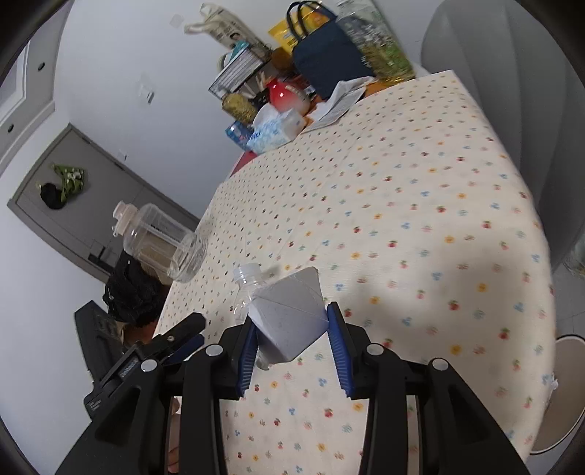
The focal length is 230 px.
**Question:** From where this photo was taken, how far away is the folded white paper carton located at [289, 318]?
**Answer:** 103 millimetres

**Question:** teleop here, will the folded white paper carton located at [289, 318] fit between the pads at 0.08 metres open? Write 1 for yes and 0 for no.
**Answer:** 1

